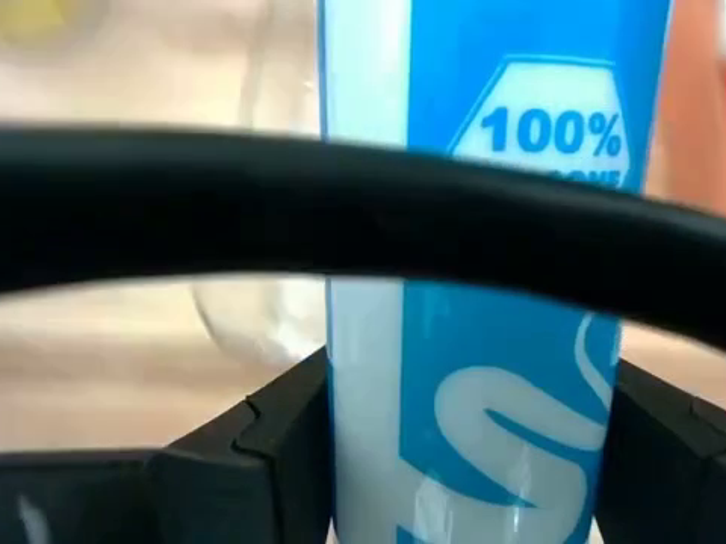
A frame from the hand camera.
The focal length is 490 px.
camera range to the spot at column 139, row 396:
32 centimetres
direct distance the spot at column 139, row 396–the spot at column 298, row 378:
27 centimetres
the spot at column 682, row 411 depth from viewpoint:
6 centimetres
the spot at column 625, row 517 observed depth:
7 centimetres
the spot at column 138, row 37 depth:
35 centimetres
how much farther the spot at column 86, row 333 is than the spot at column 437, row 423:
26 centimetres
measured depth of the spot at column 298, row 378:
8 centimetres
